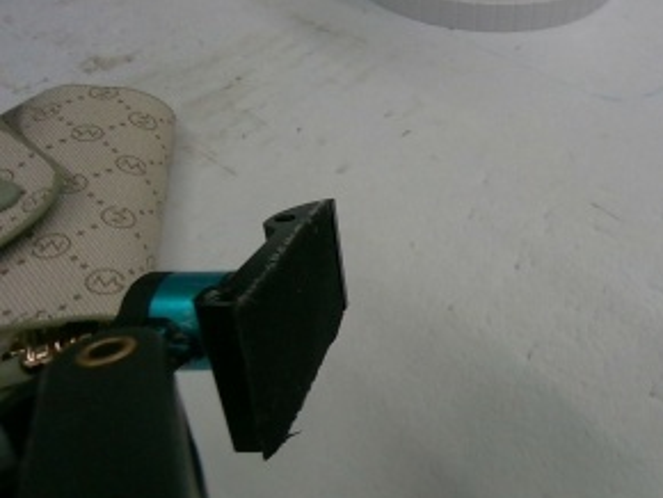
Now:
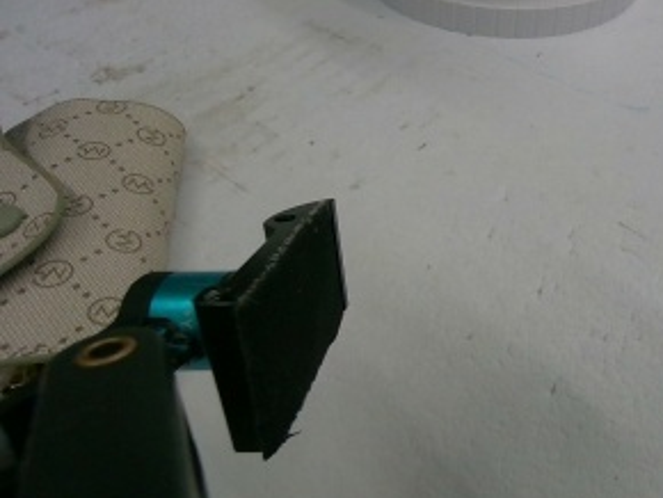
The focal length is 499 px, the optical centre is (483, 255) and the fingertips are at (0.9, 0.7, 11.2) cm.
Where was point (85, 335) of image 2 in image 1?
[83, 308]
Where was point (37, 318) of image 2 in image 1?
[37, 286]
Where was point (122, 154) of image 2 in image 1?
[115, 136]
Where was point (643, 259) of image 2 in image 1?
[615, 237]
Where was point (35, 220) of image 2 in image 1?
[33, 195]
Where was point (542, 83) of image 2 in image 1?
[521, 74]
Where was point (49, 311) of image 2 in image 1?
[48, 280]
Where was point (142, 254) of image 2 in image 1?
[137, 230]
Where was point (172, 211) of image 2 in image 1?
[164, 192]
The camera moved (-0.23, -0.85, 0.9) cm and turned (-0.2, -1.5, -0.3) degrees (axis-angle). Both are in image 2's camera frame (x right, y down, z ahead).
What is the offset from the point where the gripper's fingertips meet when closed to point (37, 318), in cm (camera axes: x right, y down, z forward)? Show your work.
Match in image 1: (37, 286)
Lens distortion: small
Without the rotation = (37, 286) rotated by (0.2, 1.5, 0.3) degrees = (60, 281)
Parallax in y = 281 - 318 = -37 px
Pixels from centre = 281 - 255 = 26 px
Depth = (focal length * move down - pixels from centre * move ahead) / parallax = (499 * (-0.85) - 26 * 0.9) / (-37) = (-424.15 - 23.4) / (-37) = -447.55 / (-37) = 12.1 cm
Right of the camera = (x - centre x) * depth / focal length = (37 - 483) * 12.1 / 499 = -10.8 cm
Down from the camera = (y - centre y) * depth / focal length = (318 - 255) * 12.1 / 499 = 1.5 cm
Offset = (right, down, depth) - fingertips = (-10.8, 1.5, 12.1) - (0.9, 0.7, 11.2) = (-11.7, 0.8, 0.9) cm
Between the fingers? no
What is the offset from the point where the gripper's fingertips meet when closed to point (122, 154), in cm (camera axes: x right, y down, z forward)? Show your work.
Match in image 1: (115, 136)
Lens distortion: small
Without the rotation = (115, 136) rotated by (0.2, 1.5, 0.3) degrees = (135, 135)
Parallax in y = 135 - 154 = -19 px
Pixels from centre = 135 - 255 = -120 px
Depth = (focal length * move down - pixels from centre * move ahead) / parallax = (499 * (-0.85) - (-120) * 0.9) / (-19) = (-424.15 - (-108)) / (-19) = -316.15 / (-19) = 16.6 cm
Right of the camera ≈ -12.2 cm
Down from the camera ≈ -3.4 cm
Offset = (right, down, depth) - fingertips = (-12.2, -3.4, 16.6) - (0.9, 0.7, 11.2) = (-13.1, -4.1, 5.4) cm
Between the fingers? no
